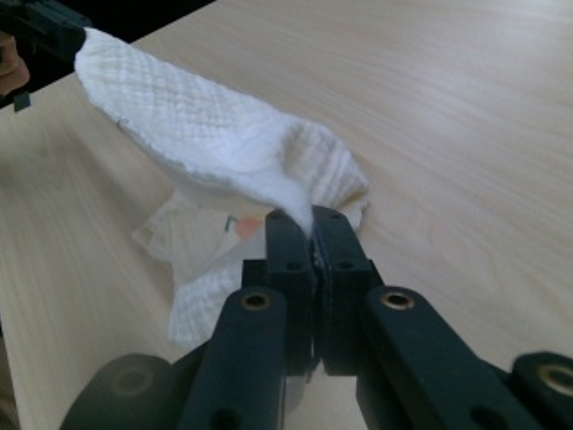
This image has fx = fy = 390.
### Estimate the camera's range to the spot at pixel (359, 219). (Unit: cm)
24.7cm

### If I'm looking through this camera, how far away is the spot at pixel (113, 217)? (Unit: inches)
11.8in

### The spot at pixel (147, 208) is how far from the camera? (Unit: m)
0.299m

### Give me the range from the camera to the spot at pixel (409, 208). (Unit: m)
0.252m

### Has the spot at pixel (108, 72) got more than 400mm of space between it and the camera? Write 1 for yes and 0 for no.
0

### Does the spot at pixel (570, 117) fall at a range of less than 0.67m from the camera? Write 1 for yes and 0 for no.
1

